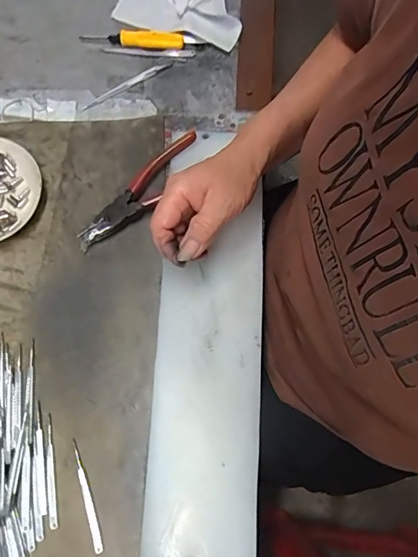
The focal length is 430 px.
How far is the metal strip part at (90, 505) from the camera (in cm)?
36.3
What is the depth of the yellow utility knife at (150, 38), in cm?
46.7
